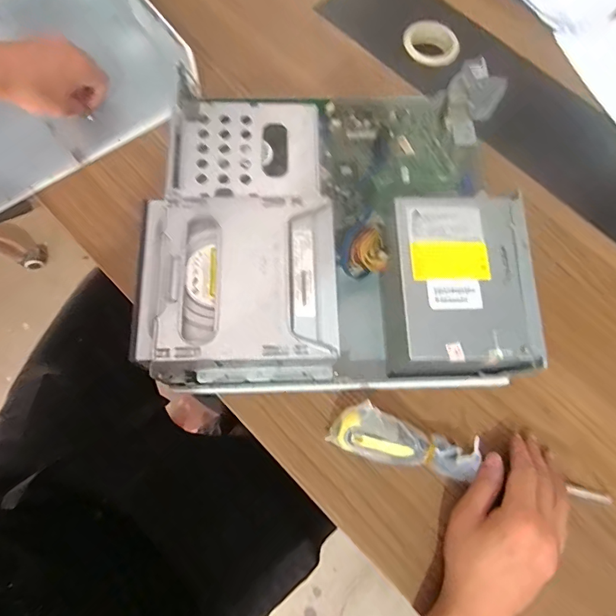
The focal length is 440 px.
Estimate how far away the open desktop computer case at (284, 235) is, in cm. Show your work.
Opposite edges: (141, 246), (530, 246)
Real span ≈ 38.2 cm
Apparent span = 530 - 141 = 389 px
Distance = focal length × real span / apparent span = 440 × 38.2 / 389 = 43.2 cm
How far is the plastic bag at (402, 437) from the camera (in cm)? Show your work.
Opposite edges: (335, 420), (478, 468)
Real span ≈ 13.6 cm
Apparent span = √((478 - 335)² + (468 - 420)²) = 151 px
Distance = focal length × real span / apparent span = 440 × 13.6 / 151 = 39.6 cm
